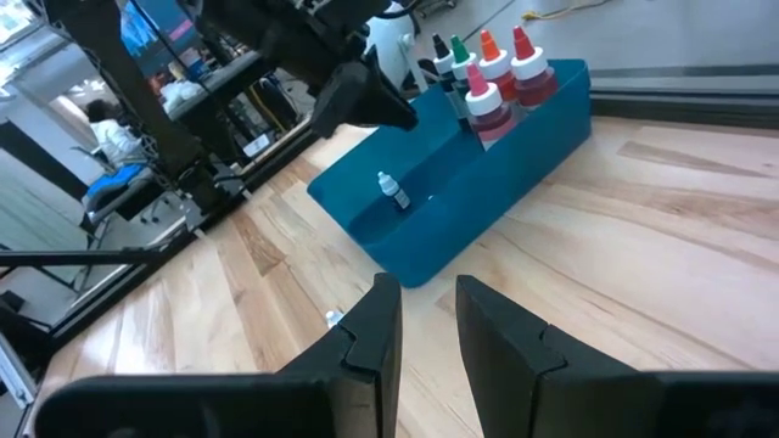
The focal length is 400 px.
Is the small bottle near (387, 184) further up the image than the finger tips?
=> Yes.
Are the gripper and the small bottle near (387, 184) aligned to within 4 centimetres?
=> No
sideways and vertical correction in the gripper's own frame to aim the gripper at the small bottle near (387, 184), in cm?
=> Go 1.5 centimetres left and 5.3 centimetres down.
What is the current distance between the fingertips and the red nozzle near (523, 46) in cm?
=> The gap is 28.3 centimetres.
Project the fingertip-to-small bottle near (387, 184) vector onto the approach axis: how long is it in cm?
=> Estimated 30.8 centimetres.
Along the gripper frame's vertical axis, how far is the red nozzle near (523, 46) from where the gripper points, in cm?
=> Shift 7.7 centimetres up.
